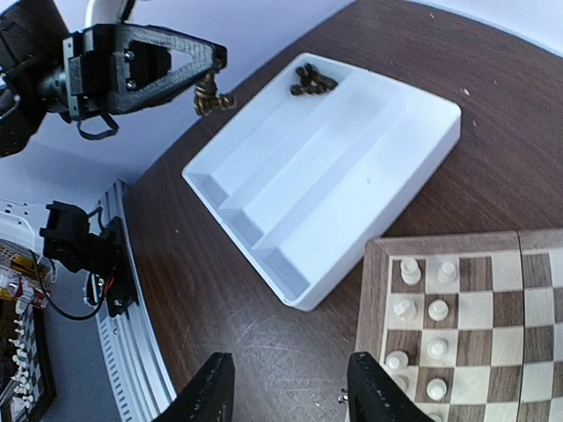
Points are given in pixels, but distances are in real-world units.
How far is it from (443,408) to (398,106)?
0.323 meters

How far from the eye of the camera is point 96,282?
466 mm

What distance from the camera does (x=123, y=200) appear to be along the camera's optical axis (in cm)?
54.6

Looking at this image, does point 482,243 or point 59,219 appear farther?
point 59,219

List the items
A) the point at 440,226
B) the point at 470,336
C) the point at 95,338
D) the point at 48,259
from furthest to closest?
the point at 48,259 → the point at 95,338 → the point at 440,226 → the point at 470,336

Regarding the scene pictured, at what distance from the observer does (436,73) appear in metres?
0.350

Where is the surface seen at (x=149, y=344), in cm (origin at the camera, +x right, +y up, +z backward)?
(-19.0, -18.8, -35.5)

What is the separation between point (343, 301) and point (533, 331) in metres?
0.179

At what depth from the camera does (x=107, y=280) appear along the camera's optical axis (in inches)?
16.84

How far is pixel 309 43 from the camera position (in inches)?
20.19

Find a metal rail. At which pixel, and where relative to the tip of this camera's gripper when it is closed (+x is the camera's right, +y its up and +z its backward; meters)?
(132, 308), offset (-0.237, -0.098, -0.308)

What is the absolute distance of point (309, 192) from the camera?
1.040 feet

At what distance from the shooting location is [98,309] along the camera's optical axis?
0.417 m

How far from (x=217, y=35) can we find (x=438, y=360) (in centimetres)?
61.7

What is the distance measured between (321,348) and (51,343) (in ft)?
1.986

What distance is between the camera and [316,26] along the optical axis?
21.10 inches

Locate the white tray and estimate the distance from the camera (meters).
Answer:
(352, 176), 0.333 meters

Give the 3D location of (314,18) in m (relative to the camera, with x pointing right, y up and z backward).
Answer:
(0.061, 0.409, -0.554)

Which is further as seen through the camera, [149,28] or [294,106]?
[294,106]
